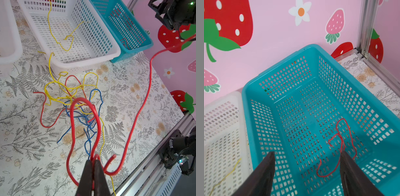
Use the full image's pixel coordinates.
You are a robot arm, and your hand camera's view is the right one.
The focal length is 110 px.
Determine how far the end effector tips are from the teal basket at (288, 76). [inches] 11.8 inches.
